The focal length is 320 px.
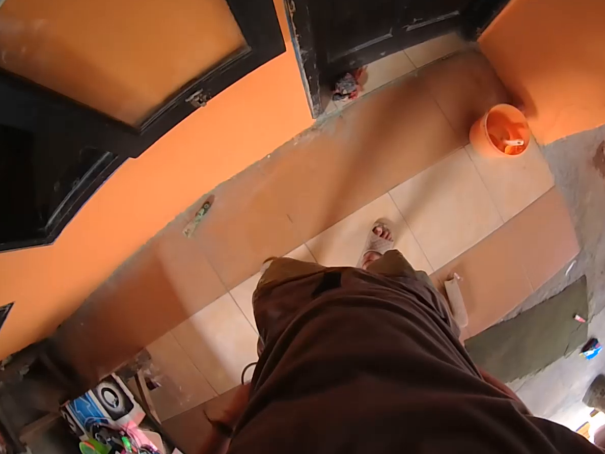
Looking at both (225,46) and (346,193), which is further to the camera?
(346,193)

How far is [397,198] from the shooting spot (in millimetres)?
1239

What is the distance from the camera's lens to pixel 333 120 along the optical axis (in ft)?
4.105

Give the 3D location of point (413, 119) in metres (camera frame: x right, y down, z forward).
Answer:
(0.449, -0.456, 1.207)

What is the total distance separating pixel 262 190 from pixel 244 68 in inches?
30.57

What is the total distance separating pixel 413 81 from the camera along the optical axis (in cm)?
117.7

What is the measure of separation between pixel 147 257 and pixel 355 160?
41.52 inches

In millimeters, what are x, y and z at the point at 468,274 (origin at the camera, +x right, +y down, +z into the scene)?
(716, 209, 1225)

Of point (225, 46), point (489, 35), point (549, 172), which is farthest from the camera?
point (549, 172)

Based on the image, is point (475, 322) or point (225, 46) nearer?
point (225, 46)

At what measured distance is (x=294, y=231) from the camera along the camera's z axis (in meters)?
1.302

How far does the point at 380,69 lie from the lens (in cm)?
118.3

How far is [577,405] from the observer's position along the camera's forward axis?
1223 mm

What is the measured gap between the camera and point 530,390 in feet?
4.087

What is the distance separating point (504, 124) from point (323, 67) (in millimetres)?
780

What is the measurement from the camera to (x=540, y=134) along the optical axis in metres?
1.141

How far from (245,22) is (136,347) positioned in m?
1.526

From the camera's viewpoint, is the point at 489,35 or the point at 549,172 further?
the point at 549,172

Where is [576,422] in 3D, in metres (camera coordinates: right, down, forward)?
(1.827, 1.417, 1.228)

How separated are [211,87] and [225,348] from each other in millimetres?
1120

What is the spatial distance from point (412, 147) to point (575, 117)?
2.406 ft

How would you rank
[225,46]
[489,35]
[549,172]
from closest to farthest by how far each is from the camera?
[225,46] → [489,35] → [549,172]

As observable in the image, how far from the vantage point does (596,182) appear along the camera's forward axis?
108.9cm
